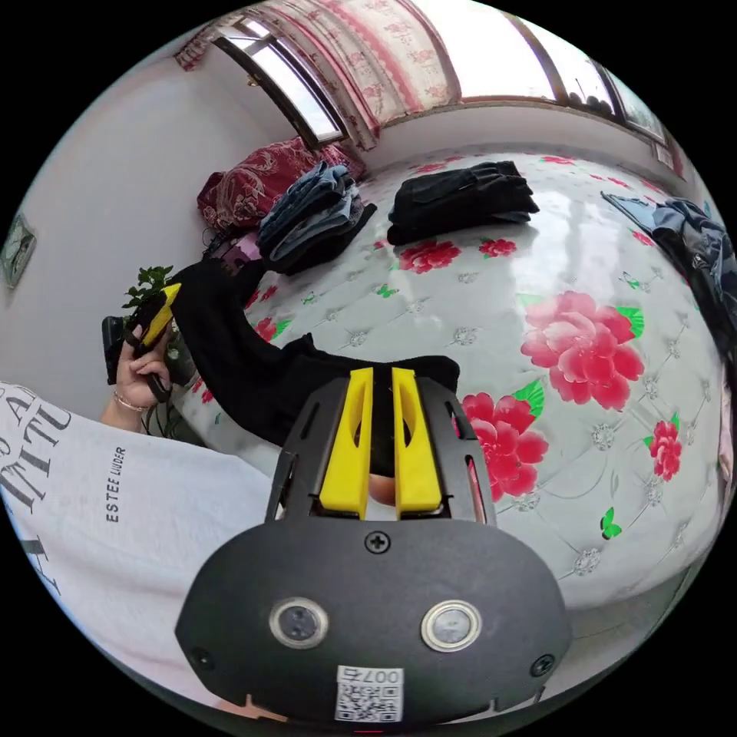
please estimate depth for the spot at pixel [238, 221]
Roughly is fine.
I'd say 35 inches.
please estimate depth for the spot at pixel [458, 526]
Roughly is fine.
I'd say 2 inches.
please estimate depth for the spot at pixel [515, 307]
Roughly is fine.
I'd say 12 inches.
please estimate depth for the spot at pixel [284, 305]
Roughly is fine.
I'd say 27 inches.
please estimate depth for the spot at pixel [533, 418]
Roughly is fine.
I'd say 9 inches.
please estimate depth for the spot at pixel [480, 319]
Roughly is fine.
I'd say 13 inches.
